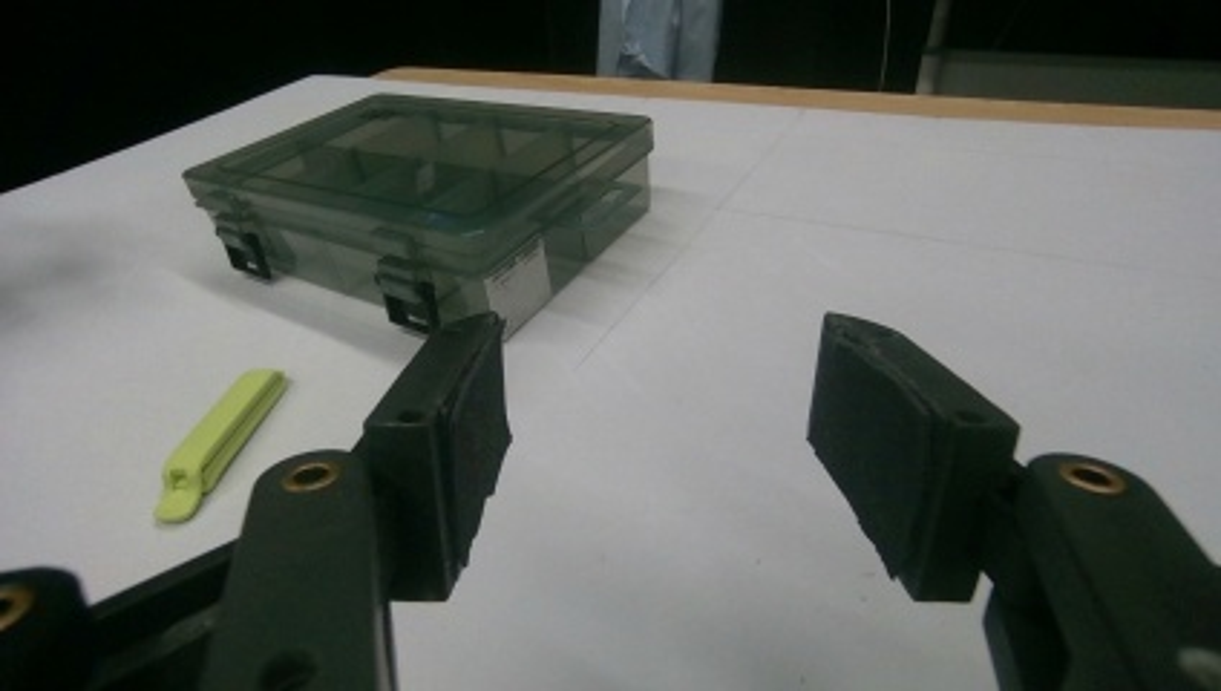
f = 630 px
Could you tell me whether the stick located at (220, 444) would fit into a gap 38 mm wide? yes
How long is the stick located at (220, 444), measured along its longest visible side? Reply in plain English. Estimated 62 mm.
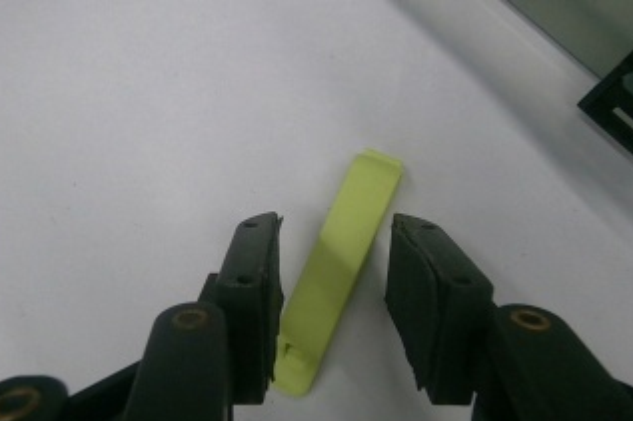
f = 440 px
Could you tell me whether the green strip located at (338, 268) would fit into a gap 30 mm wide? yes
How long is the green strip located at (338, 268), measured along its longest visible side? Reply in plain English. Estimated 67 mm.
